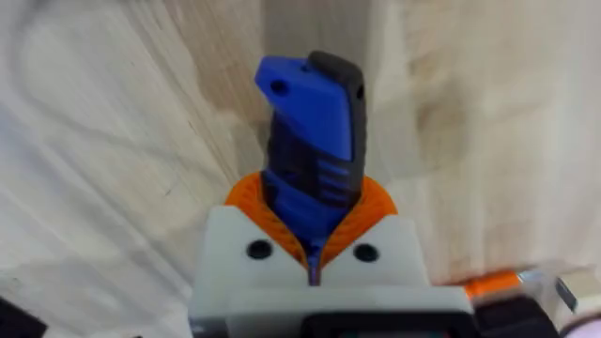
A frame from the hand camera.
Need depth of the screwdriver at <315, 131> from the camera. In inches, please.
The screwdriver at <315, 131> sits about 6.2 inches away.
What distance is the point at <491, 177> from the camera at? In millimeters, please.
Close to 269 millimeters.
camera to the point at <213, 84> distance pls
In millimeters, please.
About 202 millimeters.
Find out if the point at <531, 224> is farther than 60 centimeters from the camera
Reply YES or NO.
NO.
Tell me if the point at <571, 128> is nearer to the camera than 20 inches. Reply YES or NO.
YES.
